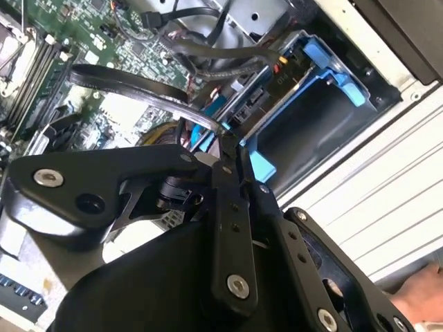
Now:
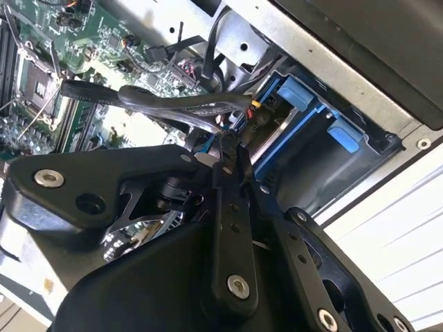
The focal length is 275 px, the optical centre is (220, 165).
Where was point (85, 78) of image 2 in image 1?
[57, 39]
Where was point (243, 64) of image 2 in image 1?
[251, 33]
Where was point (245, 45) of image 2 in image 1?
[256, 15]
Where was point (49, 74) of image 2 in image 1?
[10, 29]
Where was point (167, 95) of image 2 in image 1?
[153, 67]
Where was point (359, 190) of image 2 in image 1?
[362, 137]
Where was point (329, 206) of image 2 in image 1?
[334, 153]
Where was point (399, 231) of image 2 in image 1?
[350, 203]
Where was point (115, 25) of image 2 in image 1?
out of view
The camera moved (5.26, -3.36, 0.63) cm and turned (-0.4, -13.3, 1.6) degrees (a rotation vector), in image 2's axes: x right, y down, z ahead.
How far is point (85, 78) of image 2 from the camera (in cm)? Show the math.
In image 1: (57, 39)
Lens distortion: small
Corrected for the turn = (57, 39) rotated by (0.4, 13.3, -1.6) degrees = (131, 53)
Parallax in x = 131 - 85 = 46 px
Pixels from centre = 131 - 220 = -89 px
Depth = (focal length * move right - pixels from centre * move ahead) / parallax = (275 * 5.26 - (-89) * 0.63) / 46 = (1446.5 - (-56.07)) / 46 = 1502.57 / 46 = 32.7 cm
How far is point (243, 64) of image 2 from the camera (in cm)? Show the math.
In image 1: (251, 33)
Lens distortion: small
Corrected for the turn = (251, 33) rotated by (0.4, 13.3, -1.6) degrees = (315, 22)
Parallax in x = 315 - 243 = 72 px
Pixels from centre = 315 - 220 = 95 px
Depth = (focal length * move right - pixels from centre * move ahead) / parallax = (275 * 5.26 - 95 * 0.63) / 72 = (1446.5 - 59.85) / 72 = 1386.65 / 72 = 19.3 cm
